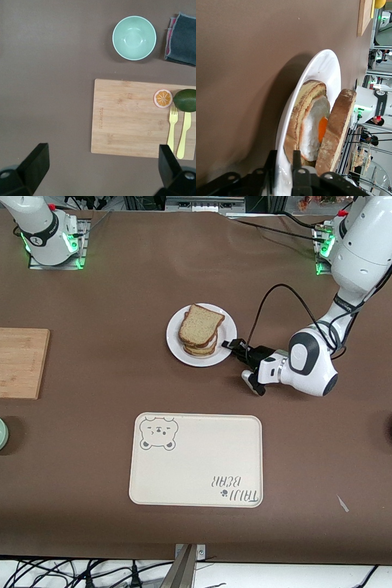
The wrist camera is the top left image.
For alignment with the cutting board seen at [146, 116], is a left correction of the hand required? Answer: Nope
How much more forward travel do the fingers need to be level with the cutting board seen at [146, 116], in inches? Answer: 16.0 in
